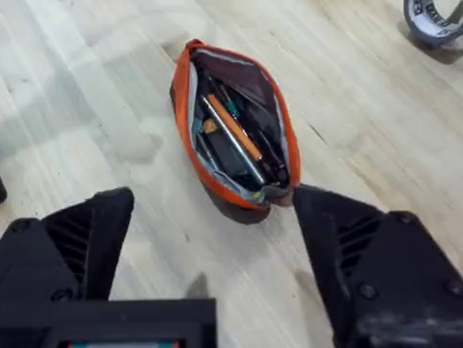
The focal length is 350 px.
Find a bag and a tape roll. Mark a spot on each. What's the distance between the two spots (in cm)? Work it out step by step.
Bag: pixel (222, 78), depth ≈ 43.3 cm
Tape roll: pixel (436, 30), depth ≈ 46.6 cm
Difference in the image plane ≈ 29.4 cm
Depth difference = 46.6 - 43.3 = 3.3 cm
Distance = sqrt(difference in the image plane^2 + depth difference^2) = sqrt(29.4^2 + 3.3^2) = 29.6 cm
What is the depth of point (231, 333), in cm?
37.2
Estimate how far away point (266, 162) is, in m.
0.397
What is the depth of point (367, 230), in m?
0.139
